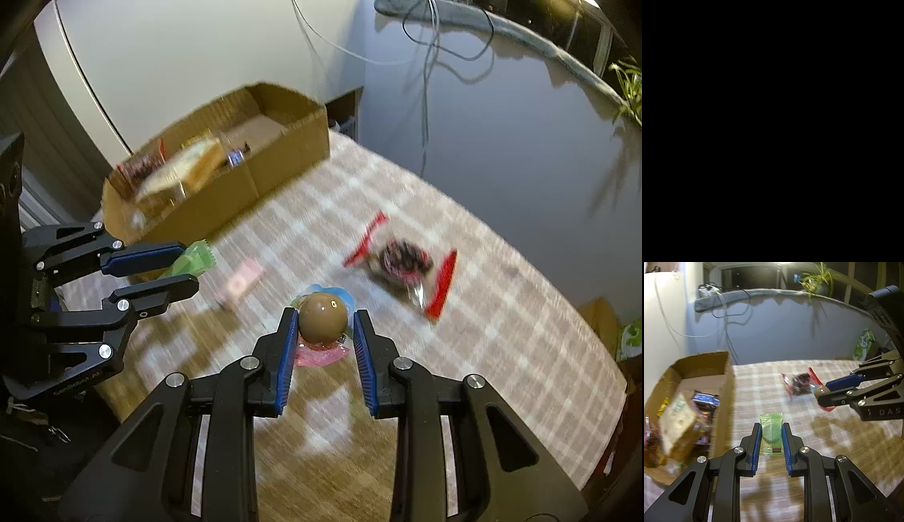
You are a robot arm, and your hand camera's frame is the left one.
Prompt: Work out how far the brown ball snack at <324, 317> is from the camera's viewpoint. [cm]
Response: Relative to the camera, the brown ball snack at <324, 317> sits at a depth of 11.5 cm.

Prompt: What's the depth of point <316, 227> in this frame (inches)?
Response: Looking through the camera, point <316, 227> is about 9.1 in away.

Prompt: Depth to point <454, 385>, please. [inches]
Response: In camera coordinates, point <454, 385> has a depth of 2.7 in.

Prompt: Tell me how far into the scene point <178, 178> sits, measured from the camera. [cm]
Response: Point <178, 178> lies at roughly 20.6 cm from the camera.

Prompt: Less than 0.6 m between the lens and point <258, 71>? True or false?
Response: true

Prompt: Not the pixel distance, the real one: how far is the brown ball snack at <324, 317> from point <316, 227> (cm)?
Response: The distance of the brown ball snack at <324, 317> from point <316, 227> is about 12.9 cm.

